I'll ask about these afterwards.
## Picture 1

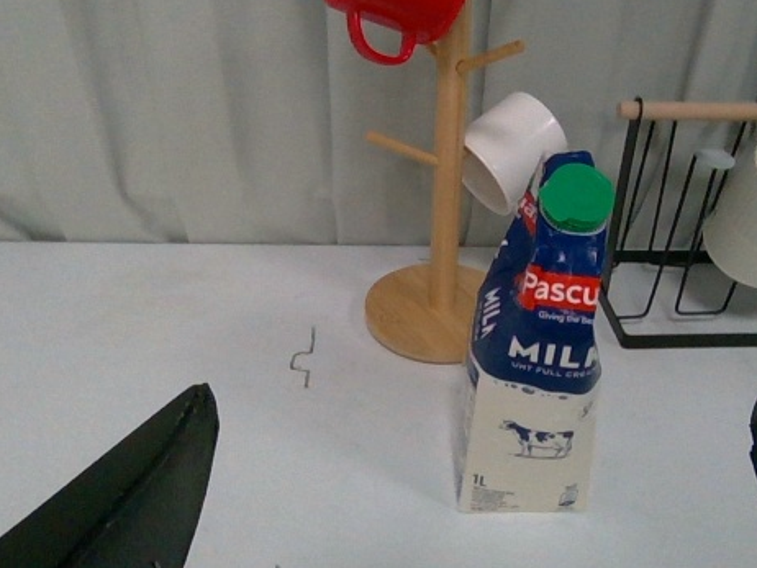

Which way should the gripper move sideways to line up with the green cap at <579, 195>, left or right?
right
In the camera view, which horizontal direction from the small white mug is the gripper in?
left
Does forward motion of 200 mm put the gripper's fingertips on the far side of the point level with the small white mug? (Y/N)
N
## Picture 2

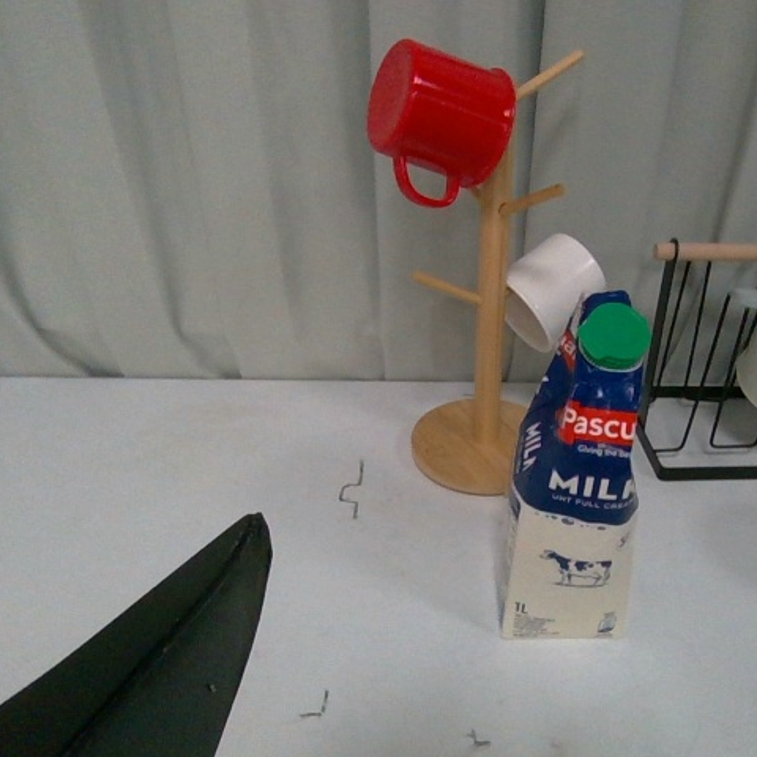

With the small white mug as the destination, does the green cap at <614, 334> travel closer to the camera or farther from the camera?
farther
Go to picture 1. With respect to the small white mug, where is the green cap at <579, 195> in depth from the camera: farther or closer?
closer
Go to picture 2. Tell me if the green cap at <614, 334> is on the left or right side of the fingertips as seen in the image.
right
